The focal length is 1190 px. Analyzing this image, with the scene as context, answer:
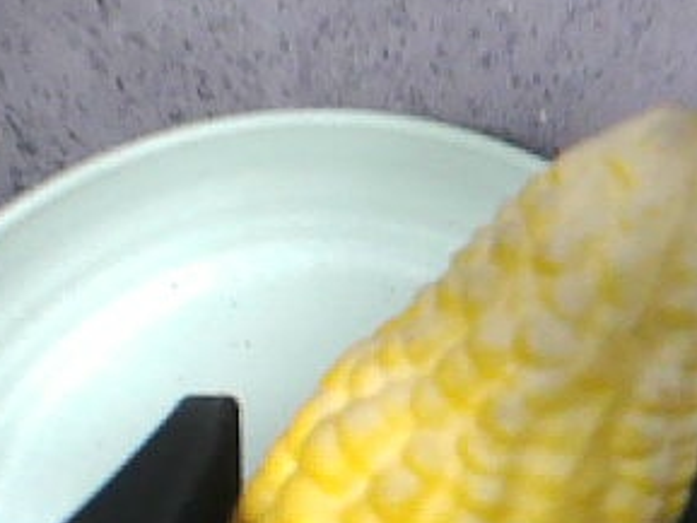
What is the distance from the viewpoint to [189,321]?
0.24 metres

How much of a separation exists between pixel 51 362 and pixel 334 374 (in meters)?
0.14

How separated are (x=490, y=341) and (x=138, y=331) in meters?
0.15

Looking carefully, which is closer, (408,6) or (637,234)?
(637,234)

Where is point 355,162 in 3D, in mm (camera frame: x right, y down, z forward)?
(2, -20, 239)

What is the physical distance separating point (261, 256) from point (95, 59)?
0.06 metres

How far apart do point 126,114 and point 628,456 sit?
0.18 m

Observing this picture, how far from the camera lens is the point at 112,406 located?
0.785 feet

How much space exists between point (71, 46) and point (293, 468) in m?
0.18

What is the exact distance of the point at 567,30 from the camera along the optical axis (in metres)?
0.27

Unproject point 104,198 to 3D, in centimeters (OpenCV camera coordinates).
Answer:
(-4.7, -1.2, 23.5)

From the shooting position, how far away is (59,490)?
0.24m

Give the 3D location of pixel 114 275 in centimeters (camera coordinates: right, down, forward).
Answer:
(-4.6, 0.3, 24.0)

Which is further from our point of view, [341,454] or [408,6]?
[408,6]

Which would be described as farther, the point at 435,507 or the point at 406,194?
the point at 406,194

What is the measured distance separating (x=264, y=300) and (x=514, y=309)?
15.0 cm

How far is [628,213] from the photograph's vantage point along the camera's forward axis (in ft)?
0.31

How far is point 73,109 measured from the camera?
258mm

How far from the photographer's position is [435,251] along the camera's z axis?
9.52 inches

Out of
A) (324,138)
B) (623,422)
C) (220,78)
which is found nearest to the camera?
(623,422)

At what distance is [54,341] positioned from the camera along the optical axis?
0.24 meters

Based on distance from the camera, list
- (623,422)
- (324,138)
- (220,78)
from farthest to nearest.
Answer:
(220,78) > (324,138) > (623,422)

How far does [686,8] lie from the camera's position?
0.28 m
